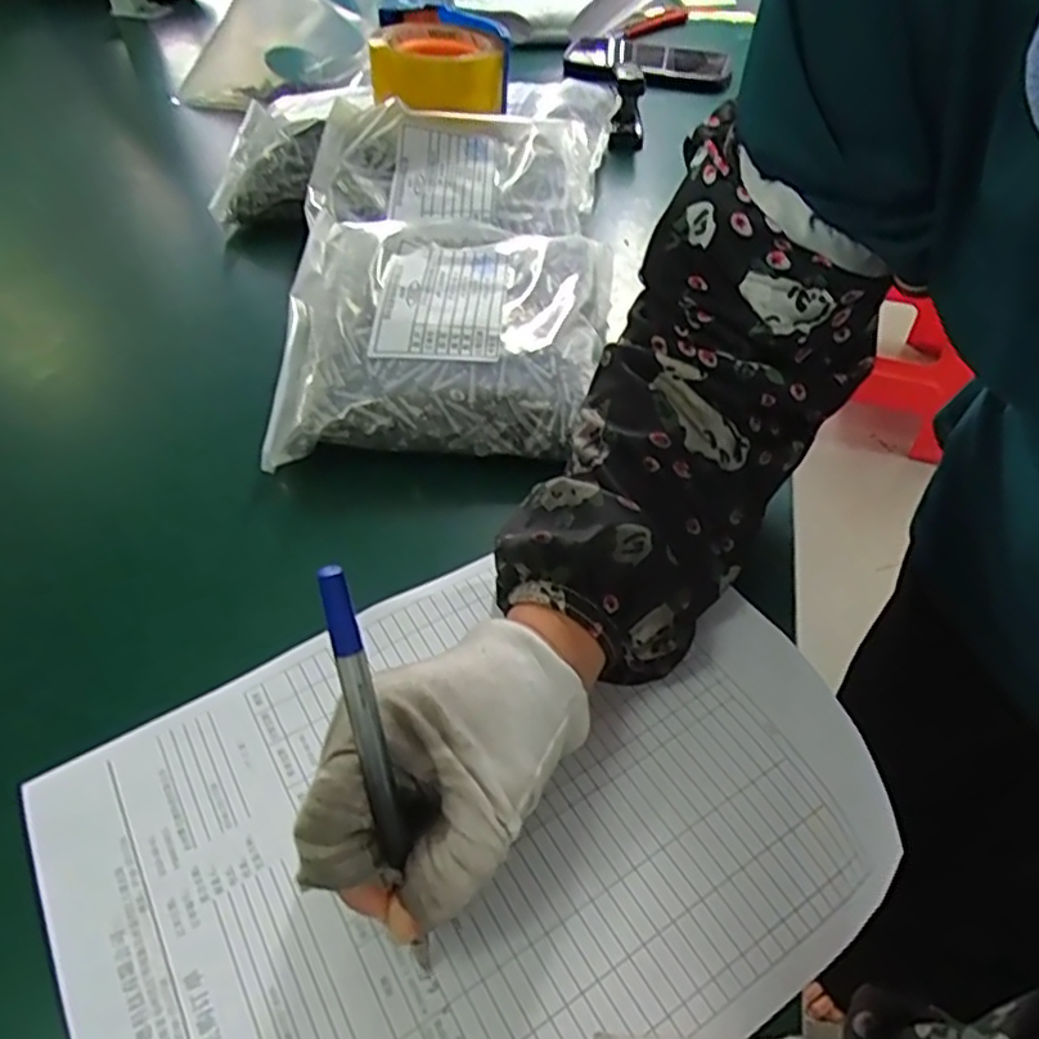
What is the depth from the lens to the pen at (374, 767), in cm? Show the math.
Opposite edges: (326, 565), (430, 971)
Physical size across the view ≈ 12.3 cm
Size in the image = √((430 - 326)² + (971 - 565)²) = 419 px
Focal length ≈ 750 px
Depth = focal length × physical size / size in the image = 750 × 12.3 / 419 = 22.0 cm
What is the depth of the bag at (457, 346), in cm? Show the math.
Opposite edges: (285, 346), (603, 346)
Physical size across the view ≈ 17.8 cm
Size in the image = 603 - 285 = 318 px
Depth = focal length × physical size / size in the image = 750 × 17.8 / 318 = 42.0 cm
